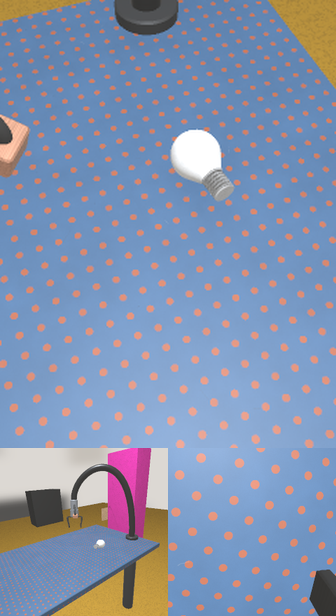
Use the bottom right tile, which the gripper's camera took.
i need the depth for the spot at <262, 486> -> The depth of the spot at <262, 486> is 0.188 m.
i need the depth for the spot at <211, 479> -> The depth of the spot at <211, 479> is 0.177 m.
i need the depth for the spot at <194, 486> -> The depth of the spot at <194, 486> is 0.176 m.
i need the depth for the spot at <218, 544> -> The depth of the spot at <218, 544> is 0.195 m.
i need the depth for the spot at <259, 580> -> The depth of the spot at <259, 580> is 0.215 m.
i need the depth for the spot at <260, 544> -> The depth of the spot at <260, 544> is 0.203 m.
